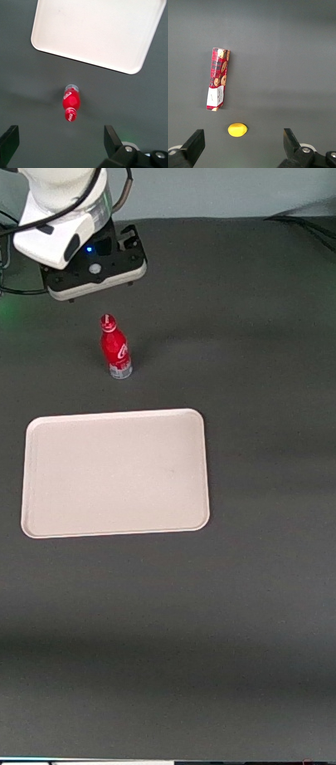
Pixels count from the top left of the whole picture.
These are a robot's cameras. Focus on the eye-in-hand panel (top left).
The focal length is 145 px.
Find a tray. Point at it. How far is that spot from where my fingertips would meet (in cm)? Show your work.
Where the fingertips would meet: pixel (59, 127), depth ≈ 15.5 cm
Tray: pixel (97, 27), depth ≈ 46.7 cm
Ahead = object depth - fingertip depth = 46.7 - 15.5 = 31.2 cm
Right of the fingertips ≈ 10.3 cm
Down from the fingertips ≈ -21.7 cm
Distance = √(ahead² + right² + down²) = √(31.2² + 10.3² + (-21.7)²) = 39.4 cm
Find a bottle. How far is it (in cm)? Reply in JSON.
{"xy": [71, 102], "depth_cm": 38.7}
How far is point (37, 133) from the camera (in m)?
0.56
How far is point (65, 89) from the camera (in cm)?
49.8
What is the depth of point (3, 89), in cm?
52.0
